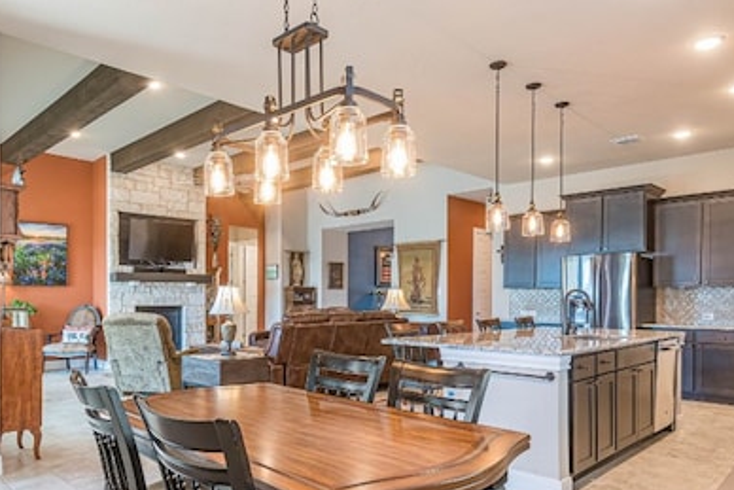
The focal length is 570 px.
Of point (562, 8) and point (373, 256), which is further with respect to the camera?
point (373, 256)

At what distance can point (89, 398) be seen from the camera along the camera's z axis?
1.66 m

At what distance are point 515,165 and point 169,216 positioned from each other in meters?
5.29

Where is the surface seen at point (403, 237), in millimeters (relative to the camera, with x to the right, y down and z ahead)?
(607, -97, 10044)

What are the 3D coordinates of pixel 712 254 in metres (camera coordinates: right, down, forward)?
(3.85, 0.14, 6.74)

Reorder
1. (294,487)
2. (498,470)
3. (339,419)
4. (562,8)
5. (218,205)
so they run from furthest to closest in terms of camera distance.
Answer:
(218,205) → (562,8) → (339,419) → (498,470) → (294,487)

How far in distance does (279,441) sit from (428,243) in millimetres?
8097

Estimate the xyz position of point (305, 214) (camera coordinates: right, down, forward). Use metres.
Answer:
(-1.32, -0.60, 11.86)

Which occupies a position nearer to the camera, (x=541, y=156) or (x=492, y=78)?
(x=492, y=78)

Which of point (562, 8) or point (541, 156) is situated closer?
point (562, 8)

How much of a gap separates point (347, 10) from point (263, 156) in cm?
167

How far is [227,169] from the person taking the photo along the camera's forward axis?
2448 millimetres

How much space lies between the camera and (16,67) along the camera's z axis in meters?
5.02

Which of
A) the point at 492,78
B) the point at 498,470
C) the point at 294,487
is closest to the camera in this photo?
the point at 294,487

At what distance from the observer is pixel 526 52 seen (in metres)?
4.17

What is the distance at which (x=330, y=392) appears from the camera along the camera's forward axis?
2.53 metres

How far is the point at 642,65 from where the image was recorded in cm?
445

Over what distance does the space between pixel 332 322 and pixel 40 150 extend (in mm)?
4353

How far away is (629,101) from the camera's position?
5225 millimetres

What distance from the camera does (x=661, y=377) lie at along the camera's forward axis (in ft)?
15.5

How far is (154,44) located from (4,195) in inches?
62.1

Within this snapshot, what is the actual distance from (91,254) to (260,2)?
660 centimetres

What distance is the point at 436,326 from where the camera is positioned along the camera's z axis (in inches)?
240
